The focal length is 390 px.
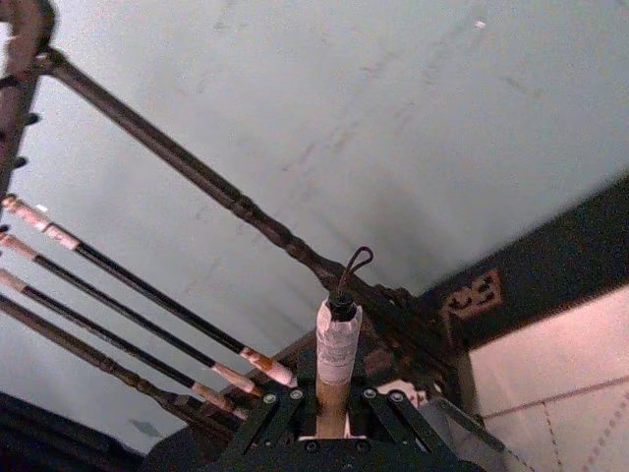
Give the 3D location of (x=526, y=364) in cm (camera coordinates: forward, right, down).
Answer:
(24.8, 13.8, 8.3)

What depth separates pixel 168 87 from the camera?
0.309 meters

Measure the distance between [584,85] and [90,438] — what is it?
41.50 inches

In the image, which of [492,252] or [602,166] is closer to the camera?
[602,166]

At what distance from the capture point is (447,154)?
30.0 centimetres

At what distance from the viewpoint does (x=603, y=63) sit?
24.2cm

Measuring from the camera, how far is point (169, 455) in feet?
2.388

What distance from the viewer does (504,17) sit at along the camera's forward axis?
23.7 centimetres

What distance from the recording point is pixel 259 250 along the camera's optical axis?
1.334ft

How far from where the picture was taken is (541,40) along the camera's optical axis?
24.1cm

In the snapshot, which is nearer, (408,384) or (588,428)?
(588,428)

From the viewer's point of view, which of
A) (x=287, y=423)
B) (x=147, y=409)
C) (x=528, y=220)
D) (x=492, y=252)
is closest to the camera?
(x=287, y=423)

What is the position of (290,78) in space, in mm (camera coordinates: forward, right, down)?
(286, -16, -117)

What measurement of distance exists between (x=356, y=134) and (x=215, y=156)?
0.415 feet

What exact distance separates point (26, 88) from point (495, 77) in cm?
28.4

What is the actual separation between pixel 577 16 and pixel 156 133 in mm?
255

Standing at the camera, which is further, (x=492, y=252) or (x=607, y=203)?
(x=492, y=252)

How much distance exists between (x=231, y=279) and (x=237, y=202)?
240 mm

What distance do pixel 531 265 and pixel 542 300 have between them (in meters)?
0.037

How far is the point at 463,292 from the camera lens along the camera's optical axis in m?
0.335

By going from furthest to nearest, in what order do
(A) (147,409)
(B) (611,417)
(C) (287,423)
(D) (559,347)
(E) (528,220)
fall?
(A) (147,409) > (E) (528,220) > (D) (559,347) > (B) (611,417) > (C) (287,423)

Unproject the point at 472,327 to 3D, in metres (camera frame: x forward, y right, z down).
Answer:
(0.305, 0.127, 0.073)

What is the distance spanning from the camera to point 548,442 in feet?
0.692
